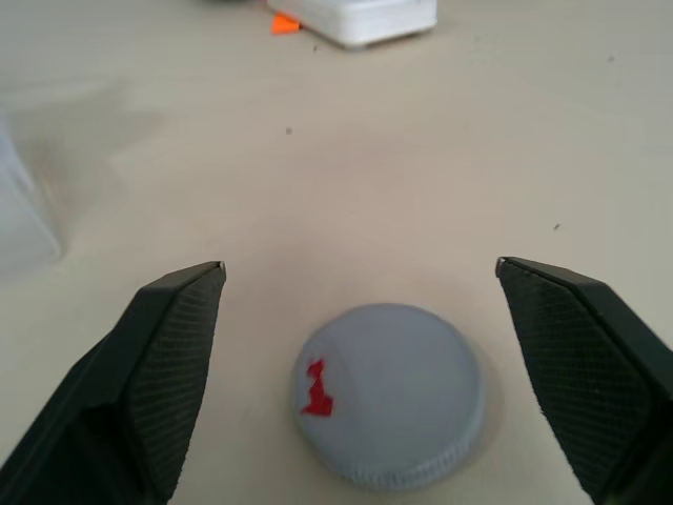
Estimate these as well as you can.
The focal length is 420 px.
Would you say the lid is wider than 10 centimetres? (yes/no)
No
